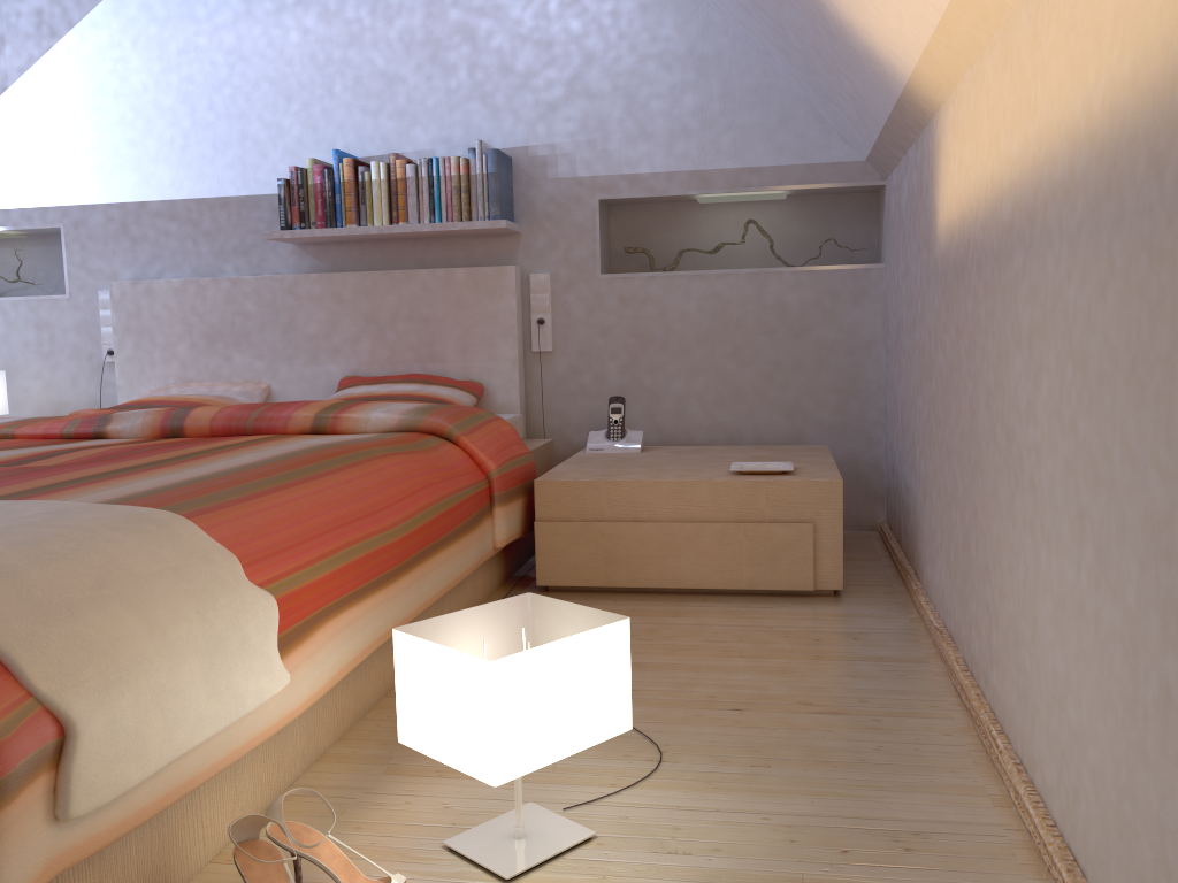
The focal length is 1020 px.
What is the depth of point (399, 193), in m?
3.664
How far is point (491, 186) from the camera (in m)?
3.610
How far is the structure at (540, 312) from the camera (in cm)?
380.4
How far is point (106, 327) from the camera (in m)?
4.113
